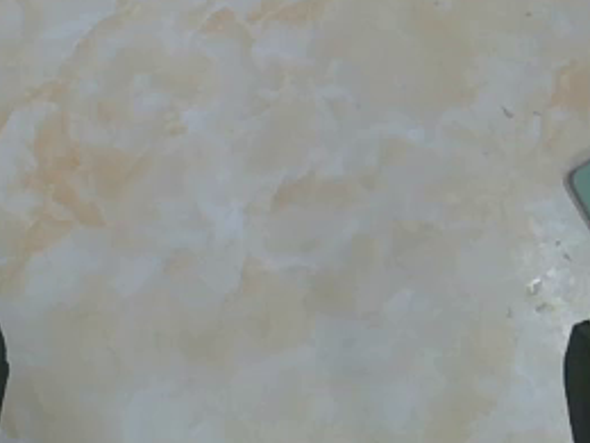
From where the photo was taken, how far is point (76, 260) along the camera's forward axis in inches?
13.65

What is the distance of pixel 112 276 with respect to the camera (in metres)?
0.35

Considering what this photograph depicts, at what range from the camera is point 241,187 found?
0.36 m

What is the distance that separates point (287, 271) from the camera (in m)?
0.35

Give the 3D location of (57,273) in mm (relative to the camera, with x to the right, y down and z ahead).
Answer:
(-84, 18, 345)

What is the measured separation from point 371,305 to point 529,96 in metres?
0.10

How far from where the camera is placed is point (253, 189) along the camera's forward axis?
35.7cm

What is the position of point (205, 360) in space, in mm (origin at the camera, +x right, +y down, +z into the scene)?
(-32, 49, 345)

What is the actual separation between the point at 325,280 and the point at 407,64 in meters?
0.09

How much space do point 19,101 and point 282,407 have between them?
0.14 meters

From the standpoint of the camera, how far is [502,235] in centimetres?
36.3

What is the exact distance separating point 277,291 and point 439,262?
0.06 meters

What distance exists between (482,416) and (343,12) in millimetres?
157

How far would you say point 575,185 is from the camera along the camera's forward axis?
36.6cm

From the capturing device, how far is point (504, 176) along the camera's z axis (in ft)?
1.20

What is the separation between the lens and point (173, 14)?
36.5 cm

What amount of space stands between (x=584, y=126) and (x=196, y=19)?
0.497 feet

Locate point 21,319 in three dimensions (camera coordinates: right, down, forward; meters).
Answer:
(-0.096, 0.034, 0.342)
